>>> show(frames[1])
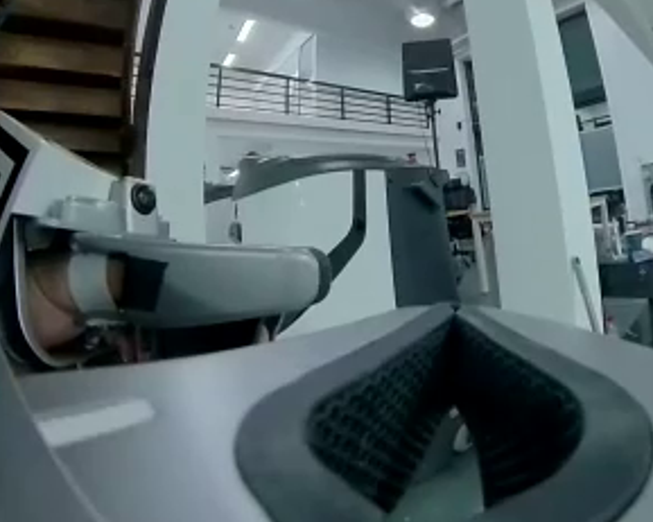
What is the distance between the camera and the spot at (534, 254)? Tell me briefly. About 33.0 inches.
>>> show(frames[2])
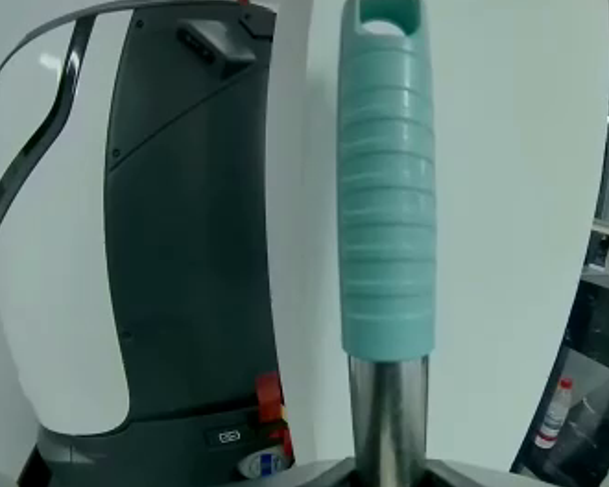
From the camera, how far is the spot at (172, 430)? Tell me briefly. It's roughly 19.5 inches from the lens.
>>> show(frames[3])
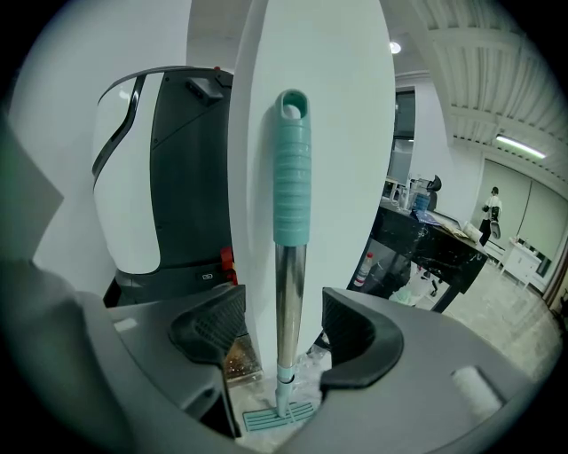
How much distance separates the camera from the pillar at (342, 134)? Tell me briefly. Roughly 4.1 inches from the viewpoint.
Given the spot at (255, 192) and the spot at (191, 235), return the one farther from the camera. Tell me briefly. The spot at (191, 235) is the farther one.
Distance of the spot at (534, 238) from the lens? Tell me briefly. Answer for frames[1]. 32.5 inches or so.
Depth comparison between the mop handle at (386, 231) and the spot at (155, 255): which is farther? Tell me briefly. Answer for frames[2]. The spot at (155, 255), I'd say.
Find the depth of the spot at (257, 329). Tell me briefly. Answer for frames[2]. The camera is 21.5 inches from the spot at (257, 329).
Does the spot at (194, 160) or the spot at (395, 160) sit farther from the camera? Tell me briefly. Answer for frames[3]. The spot at (395, 160) is deeper.
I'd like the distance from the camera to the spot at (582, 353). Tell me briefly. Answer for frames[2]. Depth: 13.1 inches.
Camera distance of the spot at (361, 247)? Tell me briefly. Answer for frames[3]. Somewhere near 8.5 inches.
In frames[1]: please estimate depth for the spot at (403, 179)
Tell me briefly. Roughly 41.2 inches from the viewpoint.
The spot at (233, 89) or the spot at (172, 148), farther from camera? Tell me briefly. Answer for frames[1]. It's the spot at (233, 89).
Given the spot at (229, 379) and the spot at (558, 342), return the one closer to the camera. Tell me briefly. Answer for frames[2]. I'd say the spot at (558, 342).
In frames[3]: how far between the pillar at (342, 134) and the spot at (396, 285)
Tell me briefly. Roughly 39.0 inches in a straight line.
